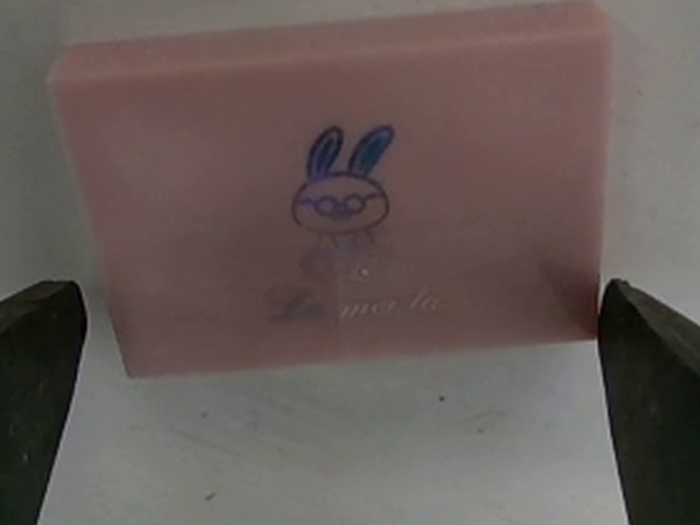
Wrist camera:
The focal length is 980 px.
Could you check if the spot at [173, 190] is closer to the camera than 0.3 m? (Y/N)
Y
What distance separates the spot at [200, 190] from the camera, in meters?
0.137 m or so.
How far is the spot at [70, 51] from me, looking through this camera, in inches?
Its depth is about 5.2 in.
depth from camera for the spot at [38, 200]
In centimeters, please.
The depth is 14.7 cm.
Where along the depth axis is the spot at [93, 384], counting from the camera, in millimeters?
168 mm from the camera.
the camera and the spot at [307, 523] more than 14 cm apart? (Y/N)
Y
